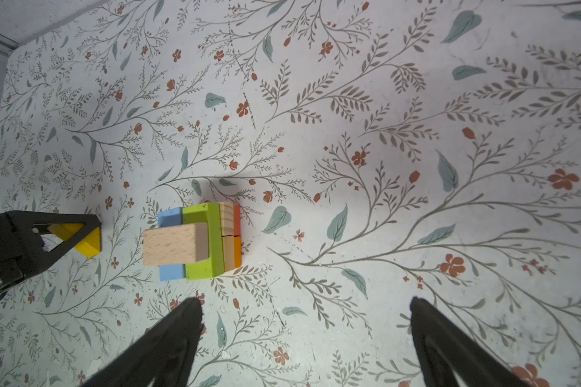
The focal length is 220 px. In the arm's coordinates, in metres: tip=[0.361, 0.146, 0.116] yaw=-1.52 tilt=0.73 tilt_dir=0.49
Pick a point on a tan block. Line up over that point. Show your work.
Tan block: at (176, 245)
Where the gripper would land: (346, 271)
Offset right in the picture ~ -0.128 m
Offset up in the picture ~ 0.022 m
Picture right, in the arm's axes = (cos(yaw), sin(yaw)) = (cos(-1.52), sin(-1.52)) = (0.051, -0.999)
Picture up, in the arm's axes = (-sin(yaw), cos(yaw)) = (0.999, 0.051)
Move = offset right * picture right + offset up * picture up = -0.128 * (0.051, -0.999) + 0.022 * (0.999, 0.051) = (0.015, 0.129) m
Target = tip + move = (0.361, 0.146) + (0.015, 0.129) = (0.376, 0.275) m
Length of the move = sqrt(0.015**2 + 0.129**2) = 0.130 m
Lined up to begin with (within 0.02 m)? 0.130 >= 0.02, so no
